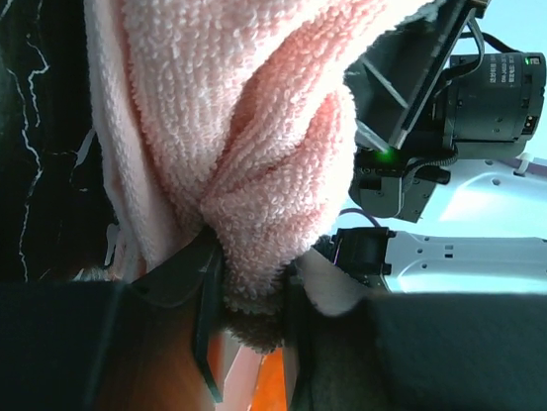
Q1. How far is the towel located at (224, 39) displaced sideways from the gripper fingers? Answer in cm.
A1. 0.6 centimetres left

Q2. From the camera, how far is the towel located at (224, 39)? Answer in cm.
A2. roughly 8.9 centimetres

